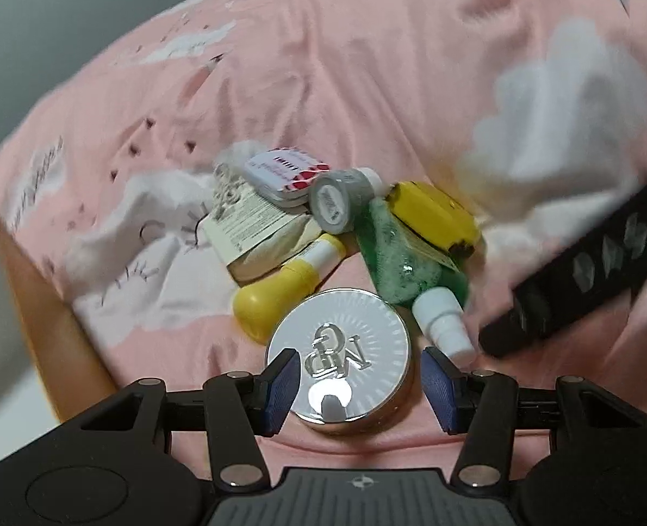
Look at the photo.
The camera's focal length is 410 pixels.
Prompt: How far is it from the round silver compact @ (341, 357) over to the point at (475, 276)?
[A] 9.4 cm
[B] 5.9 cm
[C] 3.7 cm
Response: [A]

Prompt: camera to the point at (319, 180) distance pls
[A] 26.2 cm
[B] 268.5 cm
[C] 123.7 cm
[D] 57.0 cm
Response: [A]

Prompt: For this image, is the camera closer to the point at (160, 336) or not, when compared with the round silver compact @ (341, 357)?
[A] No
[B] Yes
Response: [A]

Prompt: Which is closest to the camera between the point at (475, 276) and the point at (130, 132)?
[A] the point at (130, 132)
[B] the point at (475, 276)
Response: [B]

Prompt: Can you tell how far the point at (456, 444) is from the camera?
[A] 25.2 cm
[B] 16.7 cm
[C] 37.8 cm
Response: [B]

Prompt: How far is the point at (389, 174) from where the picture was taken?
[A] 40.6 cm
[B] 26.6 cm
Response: [B]

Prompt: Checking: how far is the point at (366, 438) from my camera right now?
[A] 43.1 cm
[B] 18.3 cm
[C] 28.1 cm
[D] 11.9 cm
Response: [B]

